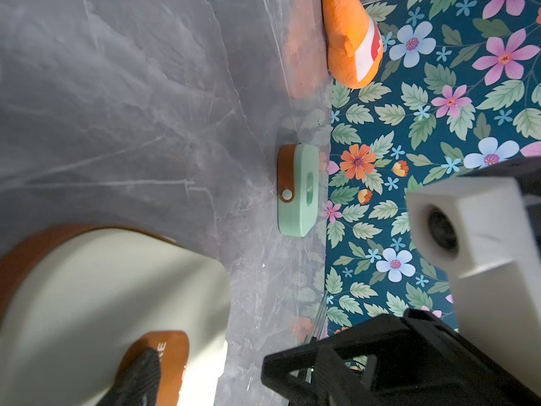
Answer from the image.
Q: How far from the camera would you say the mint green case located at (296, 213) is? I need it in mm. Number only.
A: 263
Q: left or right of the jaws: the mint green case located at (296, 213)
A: right
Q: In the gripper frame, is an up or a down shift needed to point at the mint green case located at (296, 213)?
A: down
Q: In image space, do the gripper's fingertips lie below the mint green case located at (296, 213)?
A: yes
